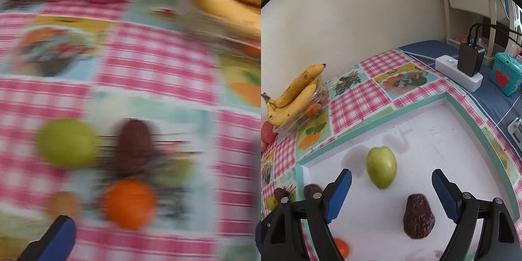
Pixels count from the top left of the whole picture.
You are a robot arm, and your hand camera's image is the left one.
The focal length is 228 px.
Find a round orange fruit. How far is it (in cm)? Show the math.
Position in the image: (129, 204)
Opposite edges: (104, 189), (154, 217)
Apparent size = √((154 − 104)² + (217 − 189)²) = 57 px
Real size ≈ 3.9 cm
Depth = focal length × real size / apparent size = 228 × 3.9 / 57 = 15.6 cm
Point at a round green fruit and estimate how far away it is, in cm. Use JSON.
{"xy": [67, 143], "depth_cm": 14.8}
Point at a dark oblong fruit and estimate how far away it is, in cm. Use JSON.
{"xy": [135, 152], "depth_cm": 16.4}
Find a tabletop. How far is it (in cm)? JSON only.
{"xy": [156, 65], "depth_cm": 22.8}
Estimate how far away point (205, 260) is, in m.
0.163
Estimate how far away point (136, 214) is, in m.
0.144
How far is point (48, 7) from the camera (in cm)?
25.3
